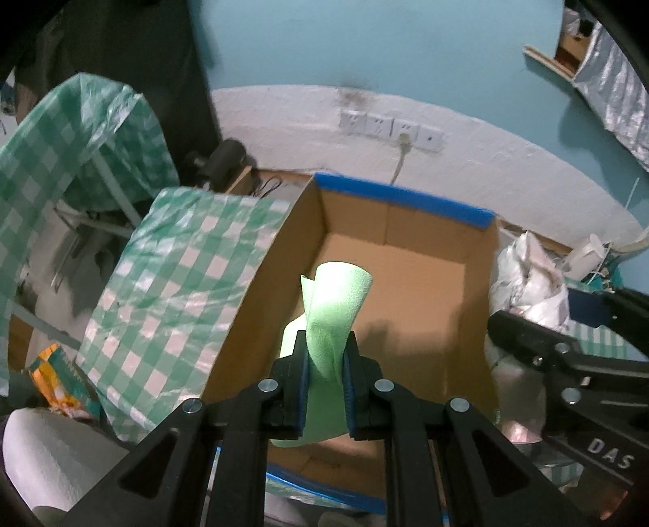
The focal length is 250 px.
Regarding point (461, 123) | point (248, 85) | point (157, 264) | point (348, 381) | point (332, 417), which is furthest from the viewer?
point (248, 85)

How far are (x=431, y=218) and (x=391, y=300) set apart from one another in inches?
4.57

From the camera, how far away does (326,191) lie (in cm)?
30.2

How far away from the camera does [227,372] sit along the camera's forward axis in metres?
0.199

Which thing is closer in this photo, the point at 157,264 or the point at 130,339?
the point at 130,339

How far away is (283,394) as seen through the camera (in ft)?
0.246

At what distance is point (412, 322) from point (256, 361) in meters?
0.193

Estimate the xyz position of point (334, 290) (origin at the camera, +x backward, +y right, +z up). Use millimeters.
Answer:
(-104, 5, -7)

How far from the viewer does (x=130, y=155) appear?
14.40 inches

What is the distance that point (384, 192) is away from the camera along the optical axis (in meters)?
0.269

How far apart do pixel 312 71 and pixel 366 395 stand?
2.704 feet

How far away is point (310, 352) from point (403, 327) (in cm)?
22.6

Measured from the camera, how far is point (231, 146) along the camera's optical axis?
793 mm

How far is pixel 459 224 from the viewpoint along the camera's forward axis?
25.9 centimetres

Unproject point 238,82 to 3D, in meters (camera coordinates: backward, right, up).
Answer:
(-0.635, -0.291, 0.659)

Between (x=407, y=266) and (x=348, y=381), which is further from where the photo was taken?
(x=407, y=266)

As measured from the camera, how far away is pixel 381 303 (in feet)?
1.027

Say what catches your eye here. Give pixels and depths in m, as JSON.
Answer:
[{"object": "open cardboard box", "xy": [478, 292], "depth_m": 0.245}]
